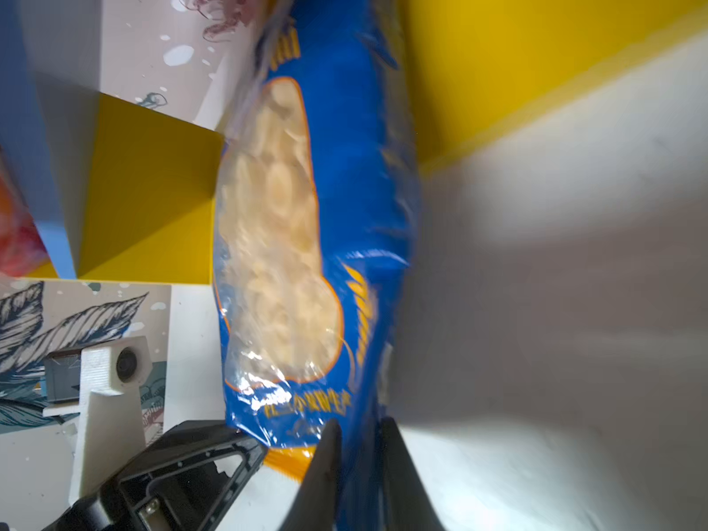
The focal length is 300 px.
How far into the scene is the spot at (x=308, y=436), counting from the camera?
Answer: 5.3 in.
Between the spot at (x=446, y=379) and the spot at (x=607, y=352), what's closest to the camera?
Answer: The spot at (x=607, y=352).
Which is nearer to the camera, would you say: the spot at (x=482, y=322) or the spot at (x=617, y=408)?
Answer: The spot at (x=617, y=408).
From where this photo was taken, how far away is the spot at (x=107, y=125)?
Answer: 13.2 in.
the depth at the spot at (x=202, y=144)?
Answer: 15.5 in.
